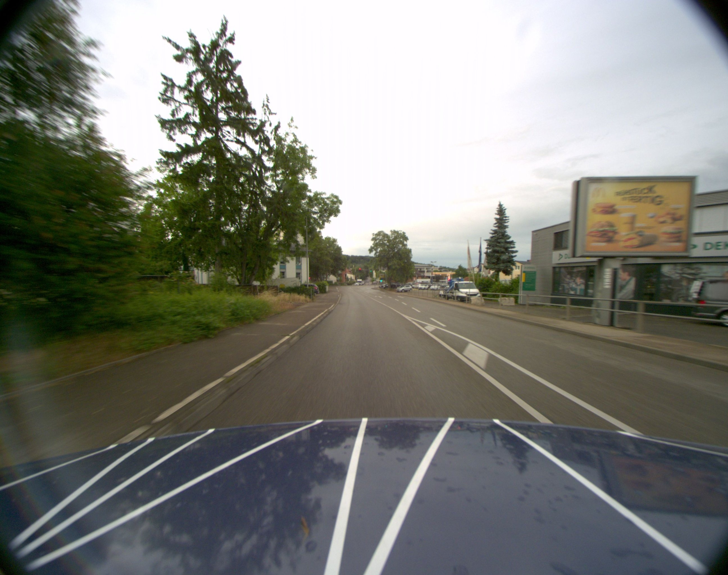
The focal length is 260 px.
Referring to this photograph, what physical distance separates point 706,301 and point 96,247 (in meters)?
20.8

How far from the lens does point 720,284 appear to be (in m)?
10.8

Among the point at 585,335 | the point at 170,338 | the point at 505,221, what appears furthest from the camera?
the point at 505,221

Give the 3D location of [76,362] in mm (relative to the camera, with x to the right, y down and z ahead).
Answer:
(-4884, 1222, 4318)

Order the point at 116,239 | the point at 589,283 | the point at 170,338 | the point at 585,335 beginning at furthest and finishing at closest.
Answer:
1. the point at 589,283
2. the point at 585,335
3. the point at 170,338
4. the point at 116,239

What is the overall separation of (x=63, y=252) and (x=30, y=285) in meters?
0.65

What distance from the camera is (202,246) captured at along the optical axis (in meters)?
18.9

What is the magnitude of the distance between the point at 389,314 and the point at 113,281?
11454 mm

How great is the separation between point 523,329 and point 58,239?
39.5ft

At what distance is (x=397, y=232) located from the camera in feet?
218

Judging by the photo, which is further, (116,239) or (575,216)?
(575,216)

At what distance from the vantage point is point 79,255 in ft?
14.3

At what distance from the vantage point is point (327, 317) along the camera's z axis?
13.7 meters

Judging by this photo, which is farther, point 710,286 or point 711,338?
point 710,286

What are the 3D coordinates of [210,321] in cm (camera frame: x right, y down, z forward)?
(-454, 91, 751)

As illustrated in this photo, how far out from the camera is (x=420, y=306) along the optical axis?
65.2 feet

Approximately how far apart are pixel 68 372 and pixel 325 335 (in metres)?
5.81

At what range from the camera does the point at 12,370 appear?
3.53 m

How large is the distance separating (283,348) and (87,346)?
3.70m

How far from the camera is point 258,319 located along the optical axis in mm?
10901

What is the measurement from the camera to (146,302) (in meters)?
7.46

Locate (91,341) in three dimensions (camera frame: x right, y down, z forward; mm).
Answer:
(-5448, 1018, 5090)

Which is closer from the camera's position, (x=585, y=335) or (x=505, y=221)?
(x=585, y=335)
